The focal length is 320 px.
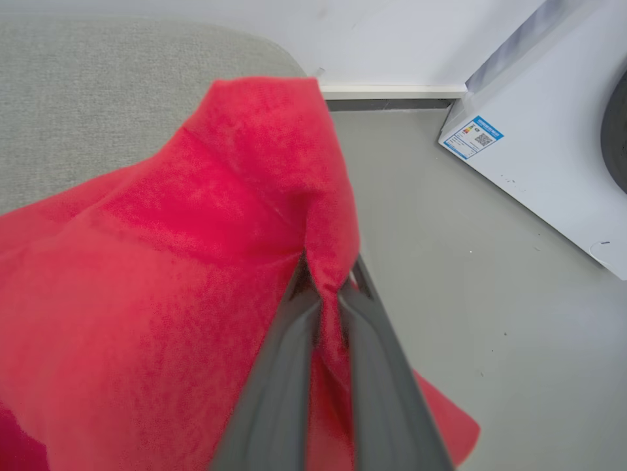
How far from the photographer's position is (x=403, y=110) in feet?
2.456

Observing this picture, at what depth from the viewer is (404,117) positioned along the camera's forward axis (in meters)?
0.738

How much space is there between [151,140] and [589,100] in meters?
0.716

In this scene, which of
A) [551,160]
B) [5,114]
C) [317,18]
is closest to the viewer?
[5,114]

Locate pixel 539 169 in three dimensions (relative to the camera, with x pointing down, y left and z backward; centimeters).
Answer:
(-14.9, -50.6, -68.3)

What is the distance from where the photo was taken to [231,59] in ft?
0.864

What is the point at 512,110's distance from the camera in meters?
0.624

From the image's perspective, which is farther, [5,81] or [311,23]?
[311,23]

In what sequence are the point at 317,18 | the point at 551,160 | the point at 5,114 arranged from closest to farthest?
the point at 5,114 < the point at 317,18 < the point at 551,160

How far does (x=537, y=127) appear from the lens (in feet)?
2.058

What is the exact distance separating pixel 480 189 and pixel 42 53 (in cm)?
76.8

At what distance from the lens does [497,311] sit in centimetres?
58.7

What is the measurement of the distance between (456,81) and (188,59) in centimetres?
67.2

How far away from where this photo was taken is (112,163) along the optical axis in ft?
0.640

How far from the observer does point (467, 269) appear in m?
0.607

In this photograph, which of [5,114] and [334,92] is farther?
[334,92]

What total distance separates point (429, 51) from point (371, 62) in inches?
4.62

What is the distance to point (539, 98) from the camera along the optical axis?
22.96 inches

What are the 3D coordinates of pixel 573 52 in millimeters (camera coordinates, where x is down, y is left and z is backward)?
(-311, -443, -501)

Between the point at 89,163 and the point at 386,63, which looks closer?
the point at 89,163

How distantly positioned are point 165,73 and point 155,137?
0.060m

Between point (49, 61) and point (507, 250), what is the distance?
0.750 m

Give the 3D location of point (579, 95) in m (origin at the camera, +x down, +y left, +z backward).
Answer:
(-0.257, -0.490, -0.546)
